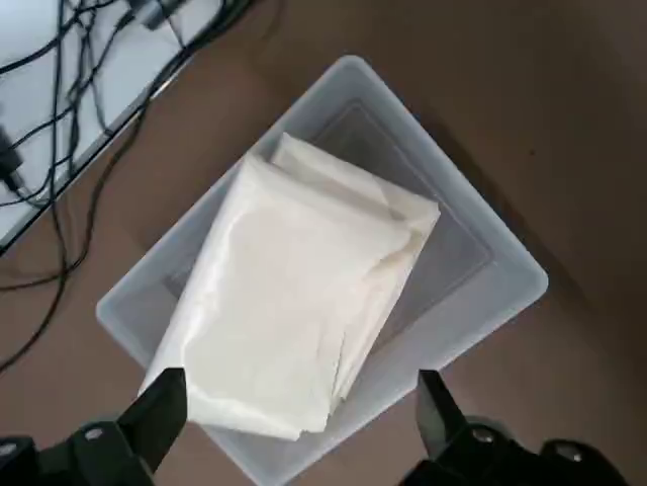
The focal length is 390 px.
- the box near (475, 277) side relative to gripper (left/right): right
- axial distance tip to the box near (475, 277) (centimetres): 25.1
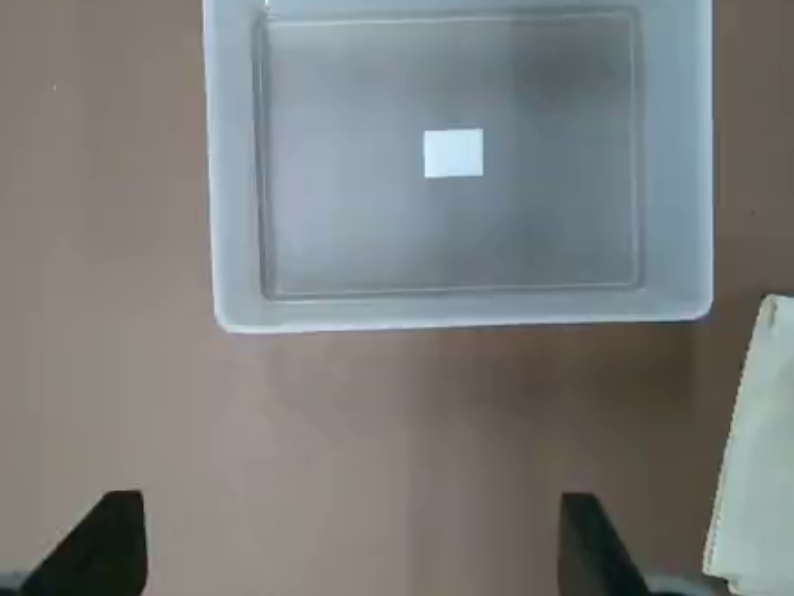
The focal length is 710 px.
- the small white label near (453, 151) side relative to gripper (left/right): right
- axial distance tip to the small white label near (453, 151) (centimetres): 41.2
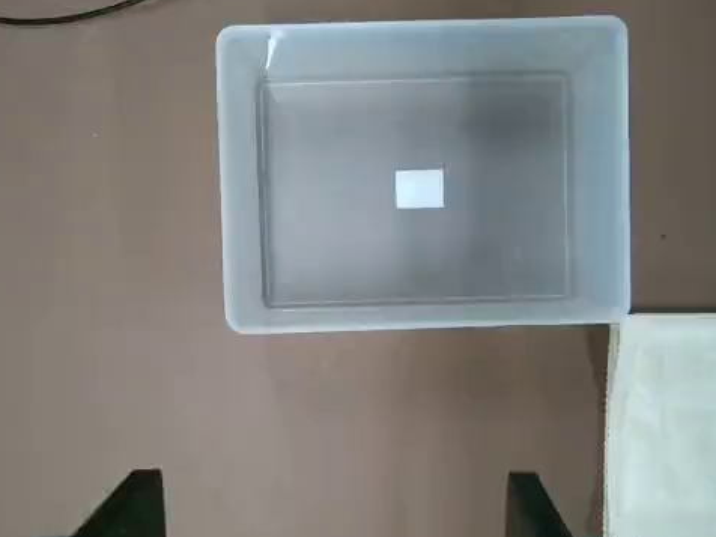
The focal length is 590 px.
- the small white label near (418, 188) side relative to gripper (left/right): right
- axial distance tip to the small white label near (418, 188) (centimetres): 42.2
